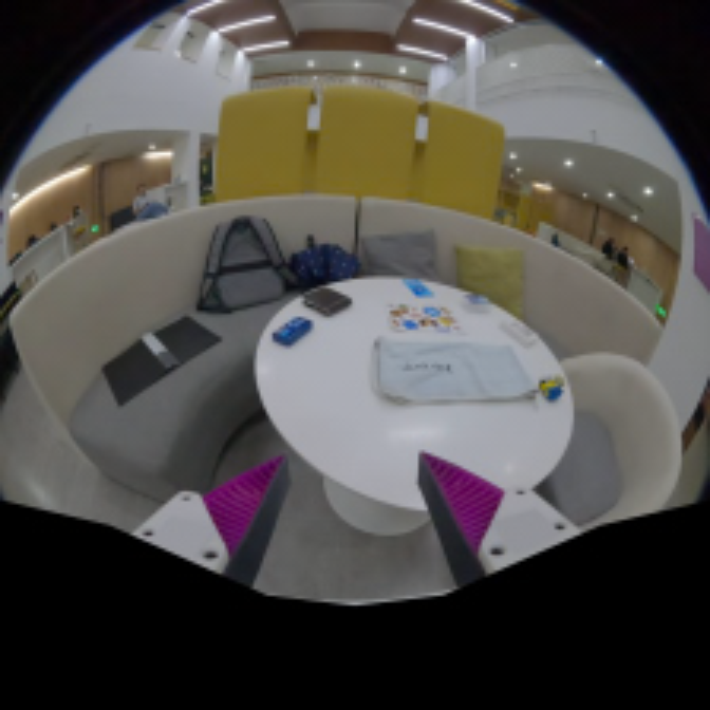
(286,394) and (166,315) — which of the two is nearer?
(286,394)

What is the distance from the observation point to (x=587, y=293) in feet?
3.466

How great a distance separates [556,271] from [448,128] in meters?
1.065

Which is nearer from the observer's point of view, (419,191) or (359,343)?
(359,343)

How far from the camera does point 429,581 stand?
2.409 feet

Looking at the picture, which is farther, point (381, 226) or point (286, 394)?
point (381, 226)

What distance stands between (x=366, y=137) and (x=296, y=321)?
1302mm

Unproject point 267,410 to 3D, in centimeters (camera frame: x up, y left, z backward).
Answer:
(-10.2, 15.8, -47.7)

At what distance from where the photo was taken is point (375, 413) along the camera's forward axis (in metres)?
0.493

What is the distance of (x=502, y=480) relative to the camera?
0.384m

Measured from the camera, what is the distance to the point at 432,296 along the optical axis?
2.931 ft

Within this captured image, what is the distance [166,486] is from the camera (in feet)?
2.012

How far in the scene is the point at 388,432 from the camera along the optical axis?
462 mm

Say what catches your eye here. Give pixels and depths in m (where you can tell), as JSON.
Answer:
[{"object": "round white table", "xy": [334, 429], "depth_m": 0.459}, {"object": "dark bag", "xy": [242, 261], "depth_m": 1.205}, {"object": "towel", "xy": [454, 369], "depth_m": 0.577}, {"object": "tall yellow partition", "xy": [356, 137], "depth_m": 1.220}, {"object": "curved pale bench", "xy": [96, 318]}]

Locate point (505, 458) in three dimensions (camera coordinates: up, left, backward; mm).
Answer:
(-187, -269, -420)

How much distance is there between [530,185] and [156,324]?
8.969m

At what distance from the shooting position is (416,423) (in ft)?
1.579

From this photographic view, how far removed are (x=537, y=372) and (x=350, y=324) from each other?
0.518m
